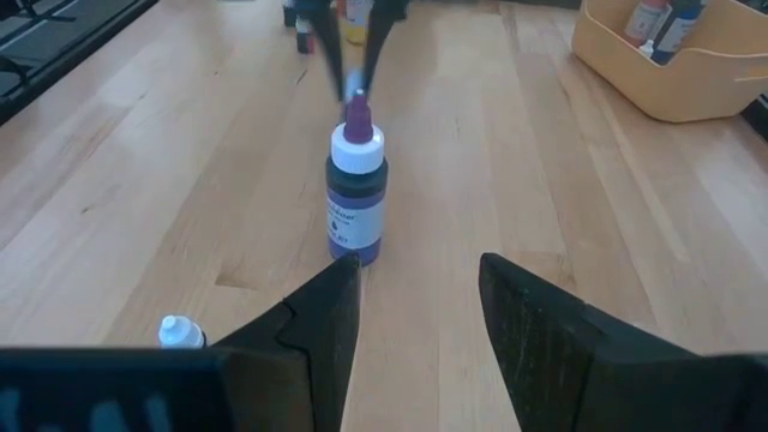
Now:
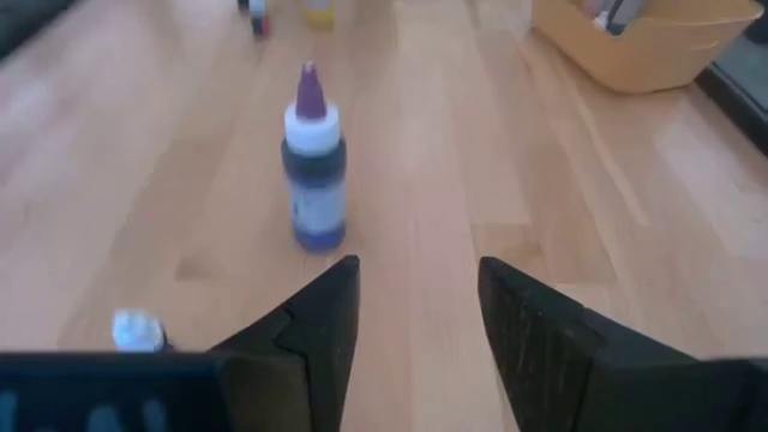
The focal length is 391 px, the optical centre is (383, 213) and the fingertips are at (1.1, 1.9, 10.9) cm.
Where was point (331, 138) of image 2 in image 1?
[376, 159]
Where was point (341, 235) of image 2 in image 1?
[376, 252]
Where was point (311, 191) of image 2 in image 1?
[350, 208]
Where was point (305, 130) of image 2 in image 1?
[351, 150]
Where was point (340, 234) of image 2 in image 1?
[375, 251]
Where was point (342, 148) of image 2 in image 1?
[385, 169]
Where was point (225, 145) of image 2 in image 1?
[266, 158]
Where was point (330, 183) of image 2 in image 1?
[370, 201]
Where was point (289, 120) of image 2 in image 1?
[336, 140]
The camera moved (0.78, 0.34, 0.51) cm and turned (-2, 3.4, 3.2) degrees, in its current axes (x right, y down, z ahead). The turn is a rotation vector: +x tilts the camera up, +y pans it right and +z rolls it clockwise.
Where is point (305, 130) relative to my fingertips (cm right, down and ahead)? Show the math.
Match in image 1: (351, 150)
Lens distortion: small
Corrected for the turn = (351, 150) rotated by (2, -3.4, -3.2) degrees = (323, 138)
Shift in x = 323 - 305 = 18 px
Pixels from centre = 323 - 383 = -60 px
Depth = (focal length * move right - pixels from centre * move ahead) / shift = (391 * 0.78 - (-60) * 0.51) / 18 = (304.98 - (-30.6)) / 18 = 335.58 / 18 = 18.6 cm
Right of the camera = (x - centre x) * depth / focal length = (305 - 383) * 18.6 / 391 = -3.7 cm
Down from the camera = (y - centre y) * depth / focal length = (130 - 213) * 18.6 / 391 = -3.9 cm
From the fingertips = (right, down, depth) - fingertips = (-3.7, -3.9, 18.6) - (1.1, 1.9, 10.9) = (-4.8, -5.8, 7.7) cm
Between the fingers? no
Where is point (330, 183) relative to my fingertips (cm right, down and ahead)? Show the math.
Match in image 1: (370, 201)
Lens distortion: small
Corrected for the turn = (370, 201) rotated by (2, -3.4, -3.2) degrees = (346, 189)
Shift in x = 346 - 330 = 16 px
Pixels from centre = 346 - 383 = -37 px
Depth = (focal length * move right - pixels from centre * move ahead) / shift = (391 * 0.78 - (-37) * 0.51) / 16 = (304.98 - (-18.87)) / 16 = 323.85 / 16 = 20.2 cm
Right of the camera = (x - centre x) * depth / focal length = (330 - 383) * 20.2 / 391 = -2.7 cm
Down from the camera = (y - centre y) * depth / focal length = (183 - 213) * 20.2 / 391 = -1.5 cm
From the fingertips = (right, down, depth) - fingertips = (-2.7, -1.5, 20.2) - (1.1, 1.9, 10.9) = (-3.8, -3.4, 9.3) cm
Between the fingers? no
